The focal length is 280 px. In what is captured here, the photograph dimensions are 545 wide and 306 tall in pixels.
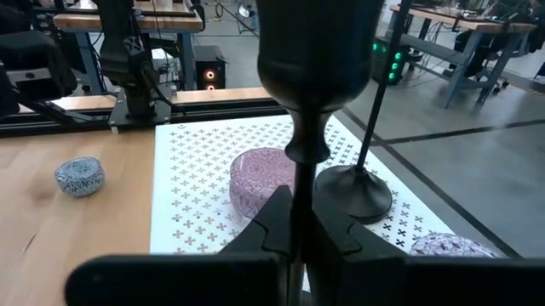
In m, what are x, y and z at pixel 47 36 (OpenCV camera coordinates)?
(-0.208, -0.106, 0.255)

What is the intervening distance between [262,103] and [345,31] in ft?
2.18

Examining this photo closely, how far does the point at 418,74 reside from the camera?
12.278 ft

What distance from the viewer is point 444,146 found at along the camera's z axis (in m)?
2.26

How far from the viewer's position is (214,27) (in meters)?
4.93

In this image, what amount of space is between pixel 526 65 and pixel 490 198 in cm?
322.9

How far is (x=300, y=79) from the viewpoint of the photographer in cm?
7.2

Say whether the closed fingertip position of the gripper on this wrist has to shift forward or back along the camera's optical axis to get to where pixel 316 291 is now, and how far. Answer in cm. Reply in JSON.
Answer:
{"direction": "back", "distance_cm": 3.0}

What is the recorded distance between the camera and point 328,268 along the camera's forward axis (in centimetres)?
6.7

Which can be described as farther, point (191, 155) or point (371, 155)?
point (371, 155)

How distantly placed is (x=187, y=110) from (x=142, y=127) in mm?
114

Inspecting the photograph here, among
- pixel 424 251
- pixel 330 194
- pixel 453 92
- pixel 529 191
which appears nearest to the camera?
pixel 424 251

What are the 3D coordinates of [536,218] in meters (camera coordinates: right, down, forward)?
(1.607, 0.409, 1.666)

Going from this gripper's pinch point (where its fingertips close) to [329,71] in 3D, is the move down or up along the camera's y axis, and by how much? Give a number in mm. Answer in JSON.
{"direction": "up", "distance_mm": 39}

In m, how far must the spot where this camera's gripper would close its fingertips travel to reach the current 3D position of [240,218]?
0.12

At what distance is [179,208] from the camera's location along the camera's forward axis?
221mm

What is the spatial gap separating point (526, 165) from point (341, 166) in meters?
2.68

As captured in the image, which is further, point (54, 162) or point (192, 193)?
point (54, 162)

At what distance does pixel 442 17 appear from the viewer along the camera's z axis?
8.829 feet

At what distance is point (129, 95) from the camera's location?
0.57 metres

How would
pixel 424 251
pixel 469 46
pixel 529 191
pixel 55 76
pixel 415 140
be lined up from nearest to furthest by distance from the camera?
1. pixel 424 251
2. pixel 55 76
3. pixel 529 191
4. pixel 415 140
5. pixel 469 46

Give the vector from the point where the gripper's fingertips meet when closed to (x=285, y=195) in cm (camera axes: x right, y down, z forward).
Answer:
(-0.6, -0.3, -1.4)

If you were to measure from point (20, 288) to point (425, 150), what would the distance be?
2416mm

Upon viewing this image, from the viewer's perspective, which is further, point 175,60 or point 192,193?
point 175,60

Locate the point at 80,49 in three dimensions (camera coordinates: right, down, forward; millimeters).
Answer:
(-1087, -577, 1562)

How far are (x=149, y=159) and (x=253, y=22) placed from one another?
5.17 metres

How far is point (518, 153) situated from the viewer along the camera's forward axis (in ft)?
7.42
